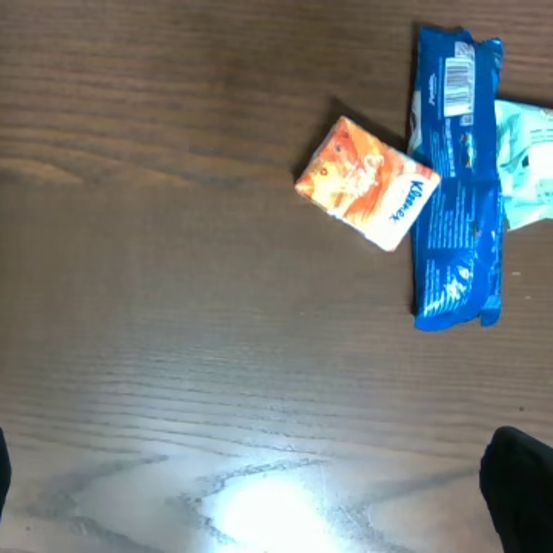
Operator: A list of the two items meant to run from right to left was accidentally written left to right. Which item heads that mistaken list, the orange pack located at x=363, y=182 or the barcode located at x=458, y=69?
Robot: the orange pack
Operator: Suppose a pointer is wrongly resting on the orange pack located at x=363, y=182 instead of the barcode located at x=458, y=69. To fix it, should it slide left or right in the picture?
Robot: right
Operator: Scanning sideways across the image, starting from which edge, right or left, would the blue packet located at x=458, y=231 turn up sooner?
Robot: right
